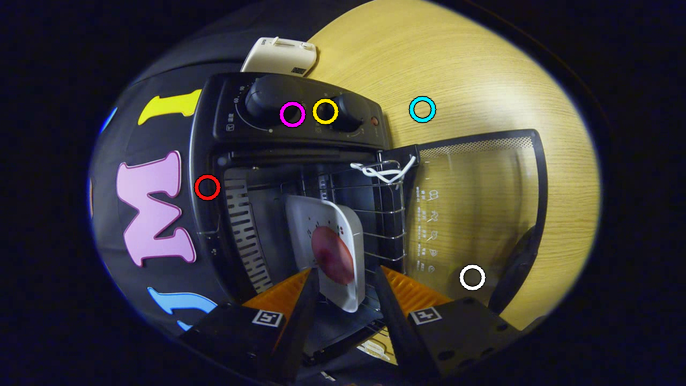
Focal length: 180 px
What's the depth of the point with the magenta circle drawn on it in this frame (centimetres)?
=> 9.9 cm.
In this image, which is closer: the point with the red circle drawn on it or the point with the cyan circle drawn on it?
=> The point with the red circle drawn on it.
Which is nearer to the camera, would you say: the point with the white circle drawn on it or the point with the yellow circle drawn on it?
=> The point with the yellow circle drawn on it.
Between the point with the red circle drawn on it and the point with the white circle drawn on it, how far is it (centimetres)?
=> 26.8 cm.
